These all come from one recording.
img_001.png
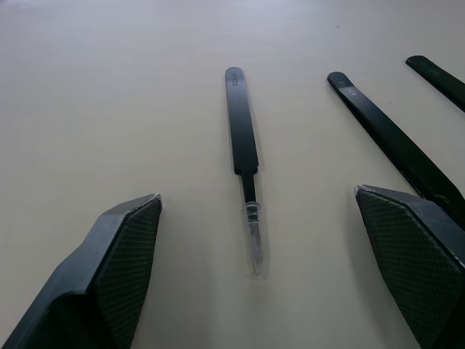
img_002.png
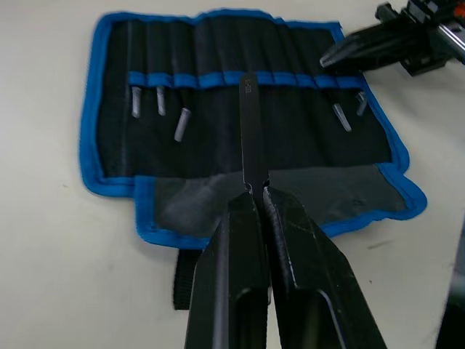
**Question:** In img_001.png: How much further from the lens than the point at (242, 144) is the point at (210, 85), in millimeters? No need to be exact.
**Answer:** 34

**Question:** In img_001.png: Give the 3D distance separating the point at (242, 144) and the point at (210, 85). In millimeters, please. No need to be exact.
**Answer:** 50

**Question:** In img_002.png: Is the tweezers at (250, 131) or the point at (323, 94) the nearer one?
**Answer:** tweezers at (250, 131)

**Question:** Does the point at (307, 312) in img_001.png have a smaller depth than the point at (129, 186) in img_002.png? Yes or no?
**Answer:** Yes

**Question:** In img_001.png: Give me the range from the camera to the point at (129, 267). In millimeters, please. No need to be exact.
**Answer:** 72

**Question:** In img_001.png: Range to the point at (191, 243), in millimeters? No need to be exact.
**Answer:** 92

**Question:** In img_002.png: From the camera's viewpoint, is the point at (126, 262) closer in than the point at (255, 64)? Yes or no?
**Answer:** Yes

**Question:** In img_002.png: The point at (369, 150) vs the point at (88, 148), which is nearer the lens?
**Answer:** point at (88, 148)

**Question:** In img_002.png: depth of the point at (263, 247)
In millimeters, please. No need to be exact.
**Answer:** 66

